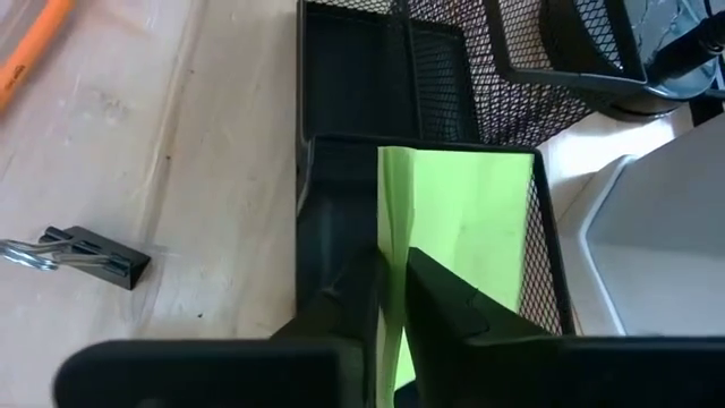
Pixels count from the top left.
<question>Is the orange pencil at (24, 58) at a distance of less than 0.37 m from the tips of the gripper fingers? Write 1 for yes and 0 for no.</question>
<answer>1</answer>
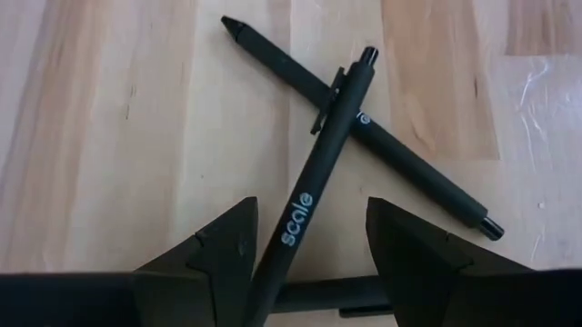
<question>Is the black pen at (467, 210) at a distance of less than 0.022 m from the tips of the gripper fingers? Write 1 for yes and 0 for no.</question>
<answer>0</answer>
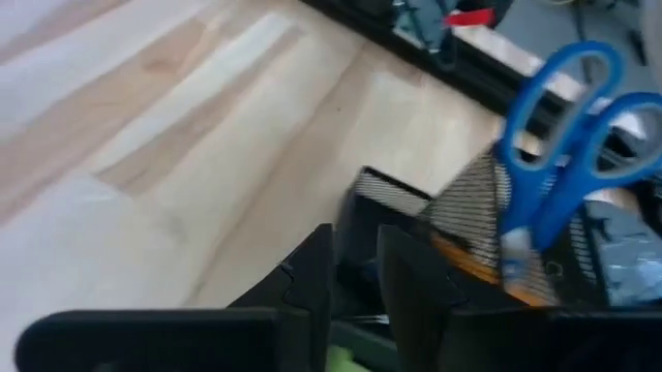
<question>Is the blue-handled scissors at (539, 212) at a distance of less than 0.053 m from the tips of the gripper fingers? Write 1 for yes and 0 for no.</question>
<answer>0</answer>
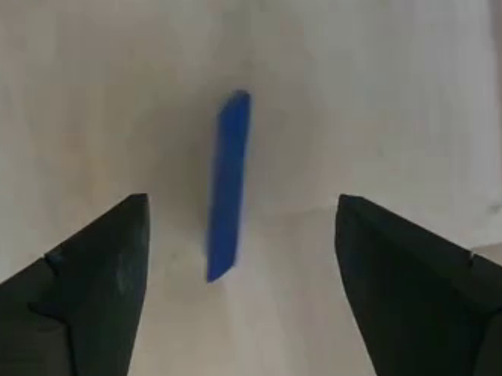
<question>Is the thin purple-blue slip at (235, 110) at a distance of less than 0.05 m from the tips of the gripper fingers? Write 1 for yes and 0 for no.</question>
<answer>1</answer>
